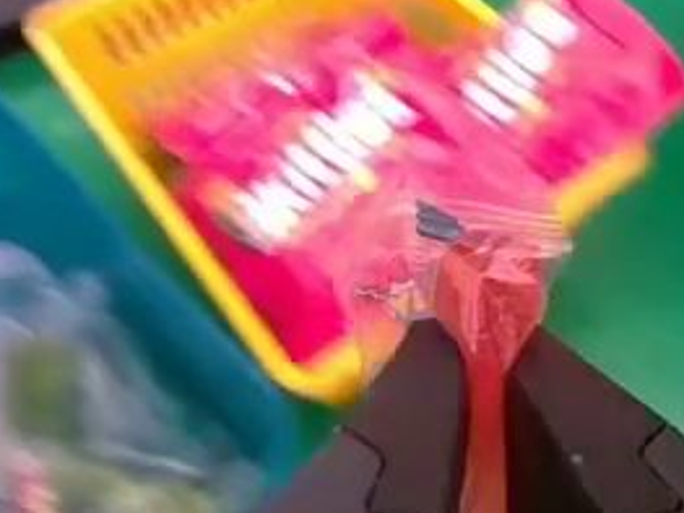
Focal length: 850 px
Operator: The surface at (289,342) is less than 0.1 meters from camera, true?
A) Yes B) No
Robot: B) No
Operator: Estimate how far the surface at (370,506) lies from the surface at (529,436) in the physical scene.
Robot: 0.023 meters.
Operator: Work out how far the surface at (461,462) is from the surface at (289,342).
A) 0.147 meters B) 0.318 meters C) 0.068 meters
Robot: A) 0.147 meters
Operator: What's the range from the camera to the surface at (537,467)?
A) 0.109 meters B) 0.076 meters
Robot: B) 0.076 meters
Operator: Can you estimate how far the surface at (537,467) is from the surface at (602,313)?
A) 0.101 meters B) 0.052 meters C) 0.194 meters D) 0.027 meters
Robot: C) 0.194 meters
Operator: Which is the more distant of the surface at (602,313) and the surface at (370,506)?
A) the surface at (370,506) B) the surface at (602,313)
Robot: B) the surface at (602,313)
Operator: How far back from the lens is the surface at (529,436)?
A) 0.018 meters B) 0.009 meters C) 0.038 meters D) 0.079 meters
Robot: D) 0.079 meters
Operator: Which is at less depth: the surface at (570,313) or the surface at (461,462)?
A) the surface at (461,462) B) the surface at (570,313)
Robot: A) the surface at (461,462)
